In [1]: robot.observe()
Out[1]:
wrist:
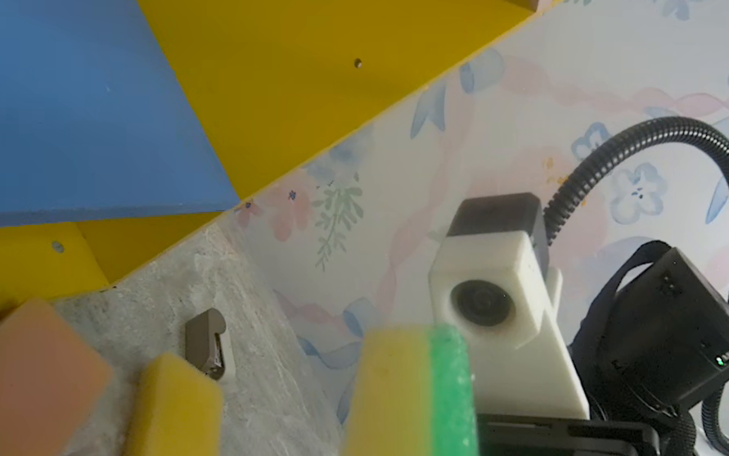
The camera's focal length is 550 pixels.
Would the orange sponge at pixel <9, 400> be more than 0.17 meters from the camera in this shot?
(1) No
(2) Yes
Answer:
(2) Yes
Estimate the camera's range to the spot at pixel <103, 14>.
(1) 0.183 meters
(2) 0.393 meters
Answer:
(2) 0.393 meters
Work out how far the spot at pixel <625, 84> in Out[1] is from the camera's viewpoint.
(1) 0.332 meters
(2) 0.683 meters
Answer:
(2) 0.683 meters
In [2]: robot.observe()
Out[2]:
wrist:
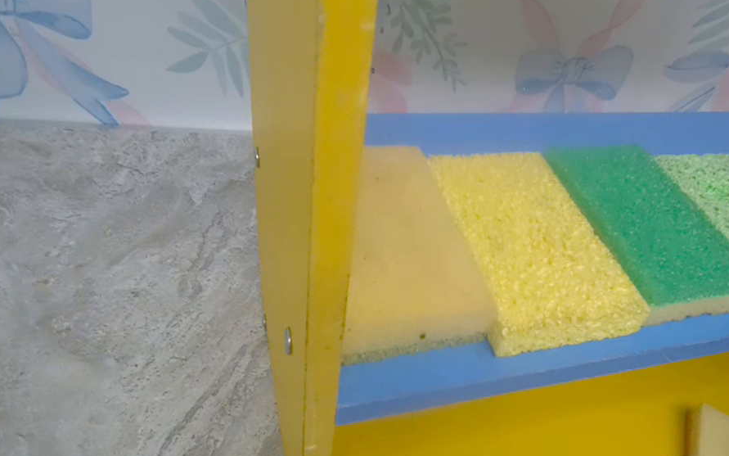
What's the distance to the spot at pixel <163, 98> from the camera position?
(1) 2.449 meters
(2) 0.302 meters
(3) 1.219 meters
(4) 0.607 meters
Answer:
(4) 0.607 meters
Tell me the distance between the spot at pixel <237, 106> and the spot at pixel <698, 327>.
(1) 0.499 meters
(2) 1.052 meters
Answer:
(1) 0.499 meters
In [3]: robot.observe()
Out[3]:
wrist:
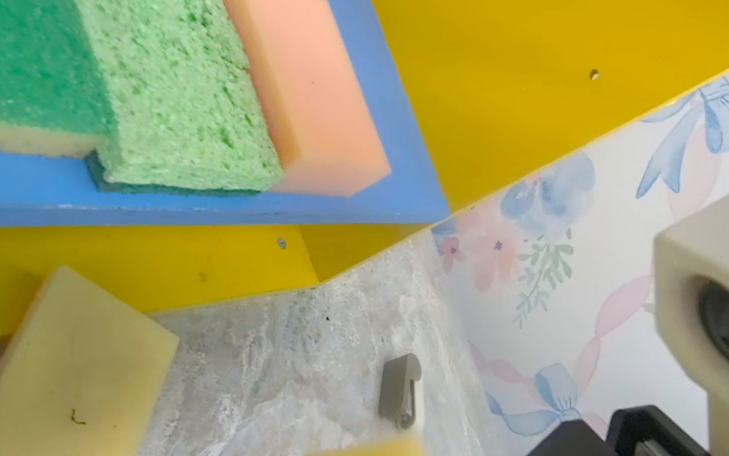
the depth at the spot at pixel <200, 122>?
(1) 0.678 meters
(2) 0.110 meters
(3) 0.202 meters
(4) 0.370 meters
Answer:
(3) 0.202 meters
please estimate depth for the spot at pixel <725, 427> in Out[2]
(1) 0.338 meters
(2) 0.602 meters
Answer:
(1) 0.338 meters
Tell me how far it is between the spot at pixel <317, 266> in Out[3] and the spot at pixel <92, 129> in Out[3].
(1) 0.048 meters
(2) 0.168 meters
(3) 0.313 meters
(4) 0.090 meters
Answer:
(3) 0.313 meters
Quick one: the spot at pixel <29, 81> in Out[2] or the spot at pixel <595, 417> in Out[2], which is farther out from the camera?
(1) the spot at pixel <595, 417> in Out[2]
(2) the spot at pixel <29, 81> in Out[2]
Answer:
(2) the spot at pixel <29, 81> in Out[2]
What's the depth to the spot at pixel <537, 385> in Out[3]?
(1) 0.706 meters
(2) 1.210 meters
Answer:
(1) 0.706 meters
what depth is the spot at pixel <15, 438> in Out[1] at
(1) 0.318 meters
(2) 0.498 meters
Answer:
(1) 0.318 meters
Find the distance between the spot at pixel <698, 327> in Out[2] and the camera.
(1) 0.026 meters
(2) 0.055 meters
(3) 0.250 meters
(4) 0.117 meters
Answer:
(3) 0.250 meters
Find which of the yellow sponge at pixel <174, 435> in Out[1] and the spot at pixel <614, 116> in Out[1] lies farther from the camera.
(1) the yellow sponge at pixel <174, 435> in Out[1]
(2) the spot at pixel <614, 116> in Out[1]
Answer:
(2) the spot at pixel <614, 116> in Out[1]
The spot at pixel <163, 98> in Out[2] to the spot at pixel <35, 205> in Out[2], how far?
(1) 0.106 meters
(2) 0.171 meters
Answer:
(2) 0.171 meters
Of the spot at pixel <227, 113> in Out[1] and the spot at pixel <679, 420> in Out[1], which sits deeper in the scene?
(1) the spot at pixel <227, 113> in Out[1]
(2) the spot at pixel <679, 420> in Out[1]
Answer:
(1) the spot at pixel <227, 113> in Out[1]
